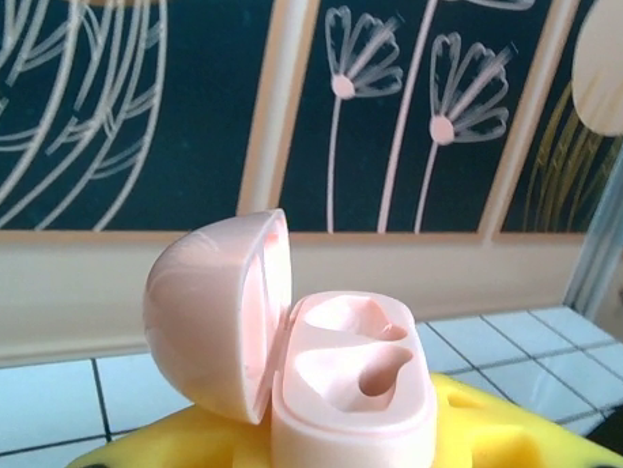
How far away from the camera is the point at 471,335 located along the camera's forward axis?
2.286 ft

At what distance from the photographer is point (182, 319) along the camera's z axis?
0.063 m

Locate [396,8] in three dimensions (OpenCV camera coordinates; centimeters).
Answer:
(8.7, -23.0, 53.4)

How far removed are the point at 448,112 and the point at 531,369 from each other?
1.075 feet

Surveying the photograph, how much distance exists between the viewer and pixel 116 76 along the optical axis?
45.2cm

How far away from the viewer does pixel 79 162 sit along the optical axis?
18.46 inches

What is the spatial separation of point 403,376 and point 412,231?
61.8cm

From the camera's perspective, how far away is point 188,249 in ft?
0.229

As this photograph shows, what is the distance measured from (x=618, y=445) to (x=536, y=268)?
0.618 metres

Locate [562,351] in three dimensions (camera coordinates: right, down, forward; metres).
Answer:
(0.335, 0.157, 0.703)

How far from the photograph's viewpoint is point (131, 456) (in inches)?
2.62

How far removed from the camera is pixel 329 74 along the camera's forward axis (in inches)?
21.02

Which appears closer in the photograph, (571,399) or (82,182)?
(82,182)

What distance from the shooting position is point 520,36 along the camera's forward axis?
2.029 feet

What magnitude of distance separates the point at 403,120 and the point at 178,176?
0.254 metres

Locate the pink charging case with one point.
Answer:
(351,404)

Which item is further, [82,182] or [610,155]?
[610,155]

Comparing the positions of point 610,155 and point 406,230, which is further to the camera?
point 610,155
